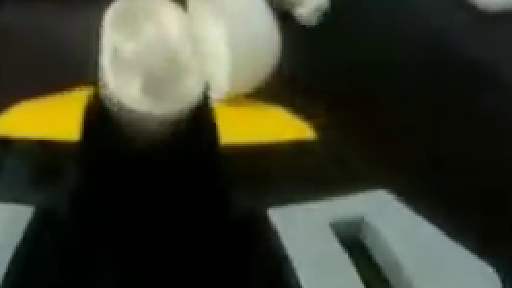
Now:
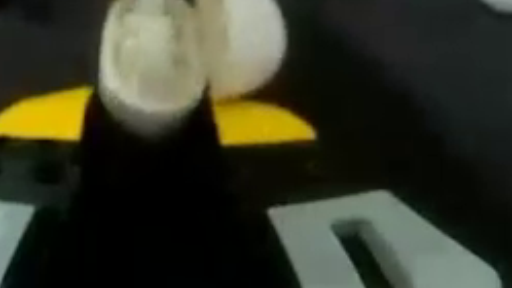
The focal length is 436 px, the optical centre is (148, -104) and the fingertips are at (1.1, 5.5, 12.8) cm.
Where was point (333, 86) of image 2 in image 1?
[327, 86]
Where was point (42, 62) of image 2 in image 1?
[37, 62]
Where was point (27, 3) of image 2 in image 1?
[22, 6]
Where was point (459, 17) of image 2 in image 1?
[448, 17]
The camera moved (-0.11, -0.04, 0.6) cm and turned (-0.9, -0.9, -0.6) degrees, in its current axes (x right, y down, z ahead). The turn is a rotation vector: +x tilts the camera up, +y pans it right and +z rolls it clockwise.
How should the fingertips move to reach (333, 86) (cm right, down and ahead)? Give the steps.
In image 1: (327, 86)
Lens distortion: too large to triangulate
Depth ≈ 13.8 cm
Right of the camera ≈ 6.7 cm
Down from the camera ≈ 6.9 cm
From the fingertips = (right, down, depth) - fingertips = (6.7, 6.9, 13.8) - (1.1, 5.5, 12.8) = (5.6, 1.4, 1.0) cm
Between the fingers? no
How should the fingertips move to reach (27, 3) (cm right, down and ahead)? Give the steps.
In image 1: (22, 6)
Lens distortion: small
Without the rotation = (22, 6) rotated by (0.9, 0.9, 0.6) degrees = (29, -3)
Shift in y = -3 - 3 = -6 px, too small to triangulate
Depth ≈ 19.4 cm
Right of the camera ≈ -5.6 cm
Down from the camera ≈ 5.0 cm
From the fingertips = (right, down, depth) - fingertips = (-5.6, 5.0, 19.4) - (1.1, 5.5, 12.8) = (-6.7, -0.5, 6.6) cm
Between the fingers? no
